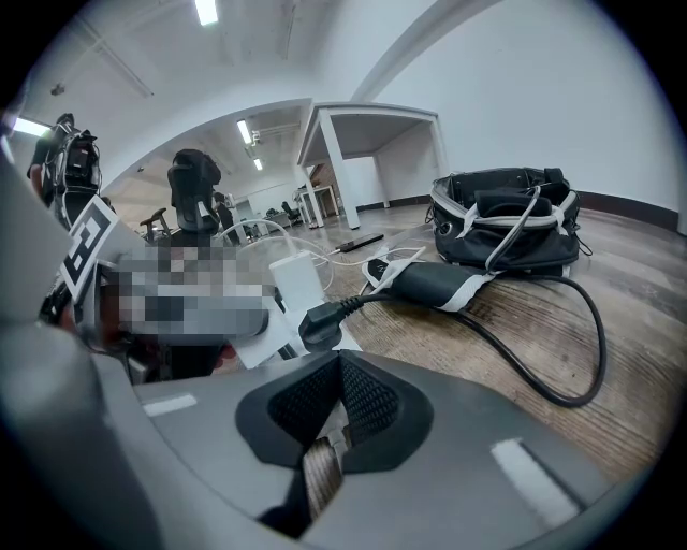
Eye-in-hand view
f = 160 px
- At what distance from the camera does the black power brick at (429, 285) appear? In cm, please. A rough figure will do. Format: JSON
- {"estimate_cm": 14}
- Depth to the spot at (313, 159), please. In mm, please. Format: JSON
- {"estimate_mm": 1464}
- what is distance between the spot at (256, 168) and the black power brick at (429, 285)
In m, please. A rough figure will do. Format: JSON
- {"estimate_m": 6.85}
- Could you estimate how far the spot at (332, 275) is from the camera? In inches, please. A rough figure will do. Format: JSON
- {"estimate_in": 13}
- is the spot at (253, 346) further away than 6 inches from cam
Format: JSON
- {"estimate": false}
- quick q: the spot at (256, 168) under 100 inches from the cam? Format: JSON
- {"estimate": false}
